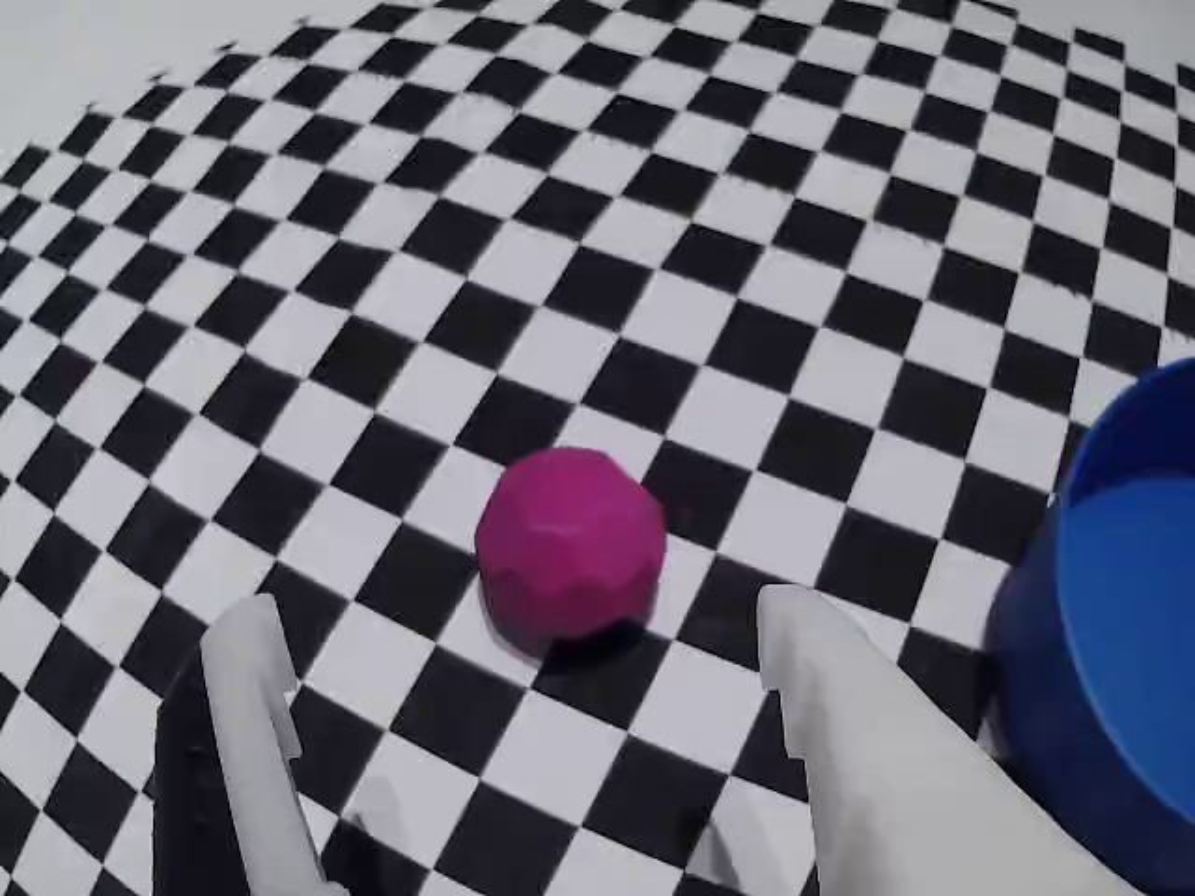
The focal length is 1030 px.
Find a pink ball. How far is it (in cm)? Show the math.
Pixel: (570, 532)
Opposite edges: (570, 448), (570, 637)
Size in pixels = 637 - 448 = 189 px
True size: about 3.3 cm
Distance = focal length * true size / size in pixels = 1030 * 3.3 / 189 = 18.0 cm
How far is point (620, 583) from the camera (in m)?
0.170
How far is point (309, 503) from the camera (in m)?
0.205
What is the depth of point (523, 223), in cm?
24.7
